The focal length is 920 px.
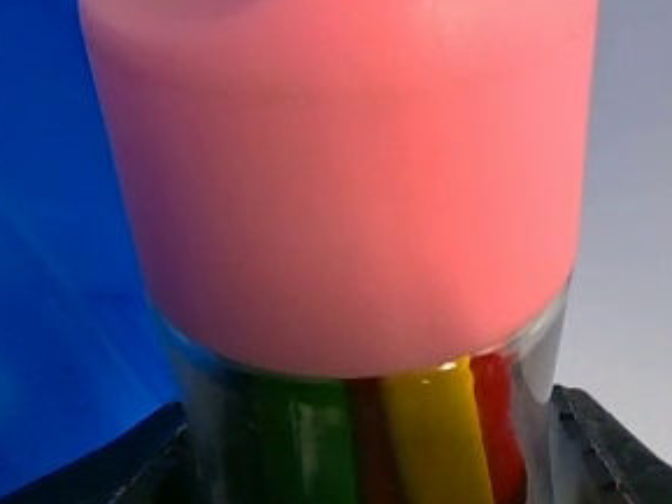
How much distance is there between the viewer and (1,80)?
7.73 inches

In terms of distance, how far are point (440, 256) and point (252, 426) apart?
0.096 feet

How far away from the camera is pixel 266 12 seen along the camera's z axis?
0.264 feet

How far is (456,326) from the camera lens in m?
0.093

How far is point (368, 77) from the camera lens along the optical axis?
0.080m

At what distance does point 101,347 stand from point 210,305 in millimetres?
161

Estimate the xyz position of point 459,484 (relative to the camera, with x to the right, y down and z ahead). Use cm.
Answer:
(1.4, 2.6, 9.9)

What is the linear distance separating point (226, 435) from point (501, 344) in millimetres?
33

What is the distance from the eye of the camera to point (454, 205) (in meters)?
0.087

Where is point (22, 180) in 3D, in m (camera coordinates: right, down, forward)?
(-0.071, -0.016, 0.217)

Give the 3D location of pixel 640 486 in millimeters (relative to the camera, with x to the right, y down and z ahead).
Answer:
(32, 24, 91)

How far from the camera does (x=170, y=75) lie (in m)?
0.084

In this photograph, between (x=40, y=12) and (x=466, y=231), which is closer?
(x=466, y=231)

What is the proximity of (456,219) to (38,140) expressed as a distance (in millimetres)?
141

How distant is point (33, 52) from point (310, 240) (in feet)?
0.397

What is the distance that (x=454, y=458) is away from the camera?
98mm

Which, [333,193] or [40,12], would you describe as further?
[40,12]

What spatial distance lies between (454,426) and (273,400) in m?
0.020

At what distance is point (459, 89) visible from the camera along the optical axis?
0.082 metres

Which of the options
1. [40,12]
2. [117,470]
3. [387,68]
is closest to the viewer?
[387,68]

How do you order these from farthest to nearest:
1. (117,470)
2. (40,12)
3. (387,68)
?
1. (40,12)
2. (117,470)
3. (387,68)

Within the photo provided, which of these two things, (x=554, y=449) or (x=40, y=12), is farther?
(x=40, y=12)

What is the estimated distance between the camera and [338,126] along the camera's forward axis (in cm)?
8.2
